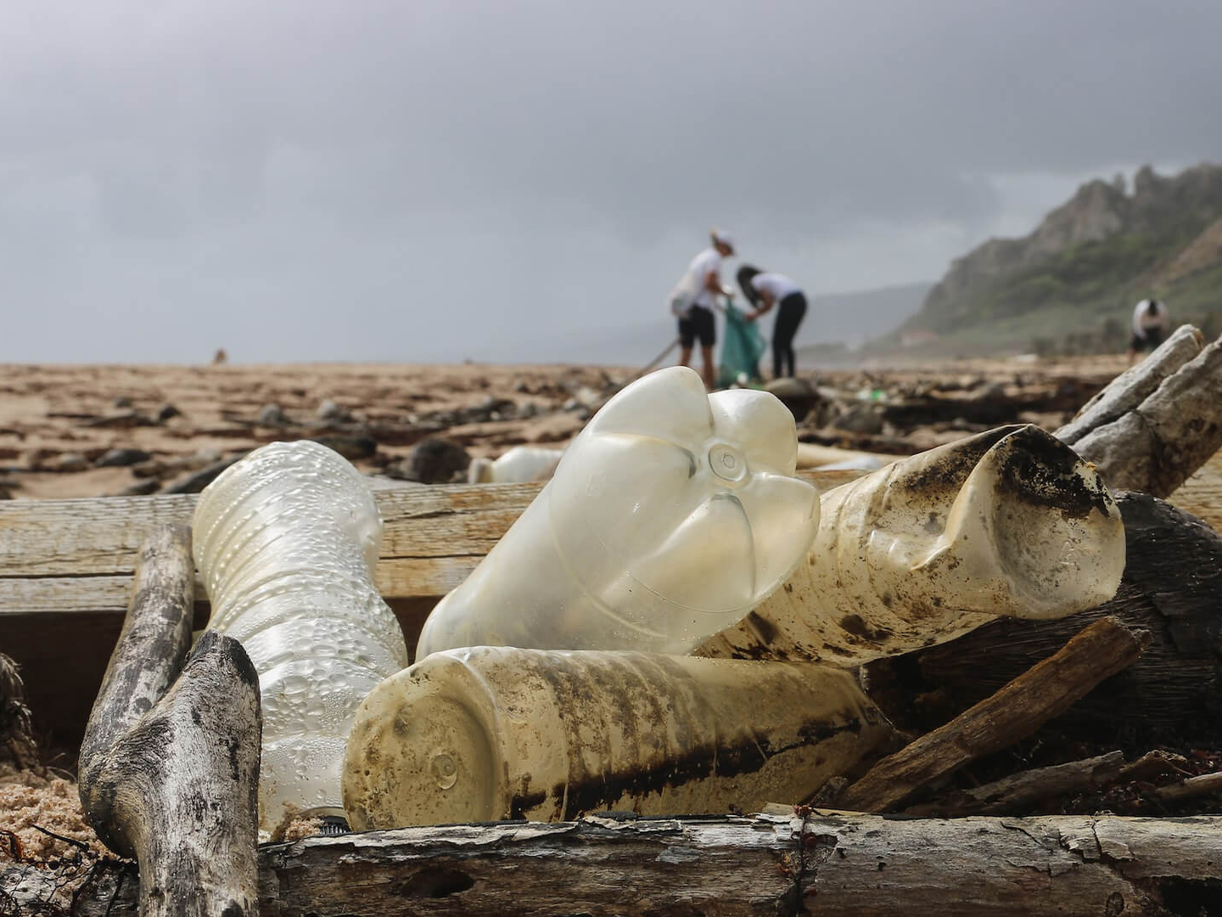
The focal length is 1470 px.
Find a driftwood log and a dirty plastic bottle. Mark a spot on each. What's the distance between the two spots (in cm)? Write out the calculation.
Driftwood log: at (1151, 601), depth ≈ 62.9 cm
Dirty plastic bottle: at (599, 734), depth ≈ 54.4 cm
Gap in the image plane ≈ 23.9 cm
Depth gap = 62.9 − 54.4 = 8.5 cm
Distance = √(gap in the image plane² + depth gap²) = √(23.9² + 8.5²) = 25.4 cm
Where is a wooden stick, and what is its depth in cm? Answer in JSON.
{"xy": [999, 717], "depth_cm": 56.2}
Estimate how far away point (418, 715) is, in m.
0.535
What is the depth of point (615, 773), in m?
0.546
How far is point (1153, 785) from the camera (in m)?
0.548
